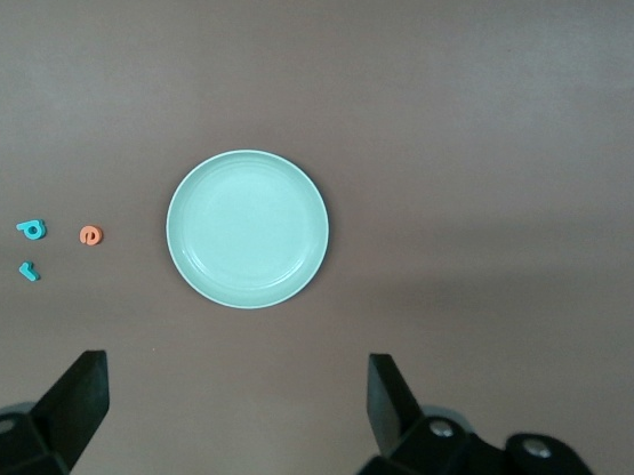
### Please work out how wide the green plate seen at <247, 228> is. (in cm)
About 20.1 cm across.

